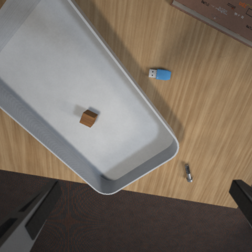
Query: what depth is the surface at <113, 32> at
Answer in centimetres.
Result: 21.3 centimetres.
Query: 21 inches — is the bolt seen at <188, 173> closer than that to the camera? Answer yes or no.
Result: Yes.
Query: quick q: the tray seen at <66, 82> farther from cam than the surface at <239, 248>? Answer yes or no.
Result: No.
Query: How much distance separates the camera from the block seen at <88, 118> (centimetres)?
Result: 24.5 centimetres.
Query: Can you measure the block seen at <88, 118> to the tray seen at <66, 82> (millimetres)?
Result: 70 millimetres.
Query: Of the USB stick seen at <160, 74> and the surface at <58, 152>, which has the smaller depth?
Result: The USB stick seen at <160, 74>.
